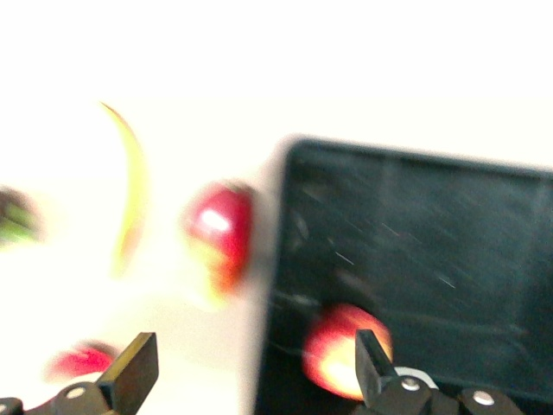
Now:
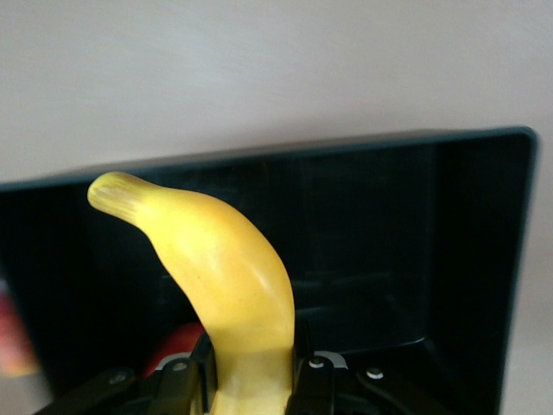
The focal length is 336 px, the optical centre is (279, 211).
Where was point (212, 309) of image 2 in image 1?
moved
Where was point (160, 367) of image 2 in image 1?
on the gripper
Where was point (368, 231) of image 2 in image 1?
out of view
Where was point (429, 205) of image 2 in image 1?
out of view
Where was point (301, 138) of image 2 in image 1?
[522, 163]
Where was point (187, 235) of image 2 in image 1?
out of view
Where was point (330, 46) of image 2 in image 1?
out of view
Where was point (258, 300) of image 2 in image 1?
out of view
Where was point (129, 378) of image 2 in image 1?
on the gripper
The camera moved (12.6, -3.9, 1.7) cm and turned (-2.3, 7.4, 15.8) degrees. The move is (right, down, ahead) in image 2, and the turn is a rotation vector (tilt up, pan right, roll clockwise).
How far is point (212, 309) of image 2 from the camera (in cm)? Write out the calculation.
In image 1: it moved, so can't triangulate
Depth by eye ≈ 13.1 cm
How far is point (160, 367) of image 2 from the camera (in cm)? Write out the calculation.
In image 1: it moves with the camera, so can't triangulate
Depth by eye ≈ 12.6 cm
